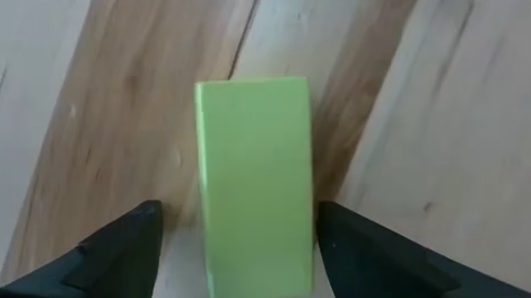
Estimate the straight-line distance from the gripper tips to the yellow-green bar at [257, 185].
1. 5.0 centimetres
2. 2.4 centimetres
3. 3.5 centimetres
2. 2.4 centimetres
